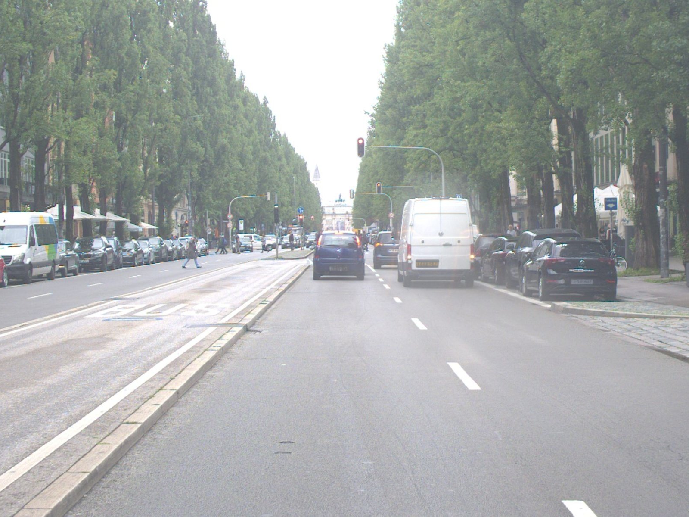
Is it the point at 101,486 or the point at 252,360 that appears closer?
the point at 101,486

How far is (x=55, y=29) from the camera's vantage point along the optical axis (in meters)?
68.9

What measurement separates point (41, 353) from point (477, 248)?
2468 centimetres

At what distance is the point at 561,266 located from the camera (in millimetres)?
33071

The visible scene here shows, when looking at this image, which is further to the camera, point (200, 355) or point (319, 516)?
point (200, 355)

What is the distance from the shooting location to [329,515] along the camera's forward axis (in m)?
7.97

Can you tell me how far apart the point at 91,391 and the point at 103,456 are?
3.91 metres

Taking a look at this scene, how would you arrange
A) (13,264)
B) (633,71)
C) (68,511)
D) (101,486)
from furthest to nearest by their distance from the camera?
(13,264) > (633,71) > (101,486) > (68,511)

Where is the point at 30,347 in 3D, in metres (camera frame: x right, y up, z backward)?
(-3.91, -1.11, -18.44)

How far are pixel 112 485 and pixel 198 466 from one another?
0.85 meters

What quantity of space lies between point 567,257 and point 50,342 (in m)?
16.4

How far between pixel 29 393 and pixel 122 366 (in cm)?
272

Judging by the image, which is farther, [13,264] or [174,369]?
[13,264]

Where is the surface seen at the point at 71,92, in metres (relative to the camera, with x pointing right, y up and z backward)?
(-14.07, 8.51, -76.10)

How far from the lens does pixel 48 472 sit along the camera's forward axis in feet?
28.9

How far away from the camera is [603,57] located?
37087 millimetres

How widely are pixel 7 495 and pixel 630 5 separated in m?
35.2

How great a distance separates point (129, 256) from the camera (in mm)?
71119

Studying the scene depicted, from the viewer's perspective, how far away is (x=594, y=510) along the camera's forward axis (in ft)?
26.7

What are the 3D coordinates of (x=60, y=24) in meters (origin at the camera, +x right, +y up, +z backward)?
(-13.23, 10.82, -68.85)

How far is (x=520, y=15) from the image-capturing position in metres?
58.2

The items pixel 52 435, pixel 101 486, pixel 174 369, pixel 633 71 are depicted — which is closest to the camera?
pixel 101 486

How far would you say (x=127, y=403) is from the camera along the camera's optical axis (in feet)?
40.1
